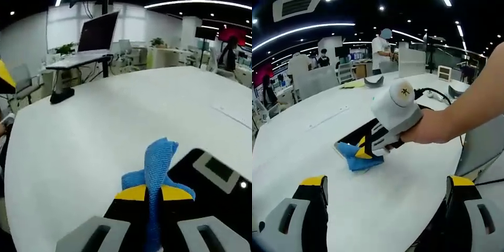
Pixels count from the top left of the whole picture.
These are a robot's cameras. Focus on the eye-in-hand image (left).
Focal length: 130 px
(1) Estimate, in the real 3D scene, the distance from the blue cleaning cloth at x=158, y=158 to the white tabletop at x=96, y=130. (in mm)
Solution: About 186 millimeters.
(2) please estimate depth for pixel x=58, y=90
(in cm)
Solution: Pixel x=58, y=90 sits about 43.6 centimeters away.
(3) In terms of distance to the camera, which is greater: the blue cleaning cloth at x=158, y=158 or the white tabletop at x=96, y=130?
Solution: I'd go with the white tabletop.
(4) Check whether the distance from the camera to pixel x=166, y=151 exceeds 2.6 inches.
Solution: Yes.
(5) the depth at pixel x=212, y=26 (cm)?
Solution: Roughly 371.4 centimeters from the viewpoint.
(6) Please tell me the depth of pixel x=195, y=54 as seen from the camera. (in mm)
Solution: 3204 millimeters, roughly.
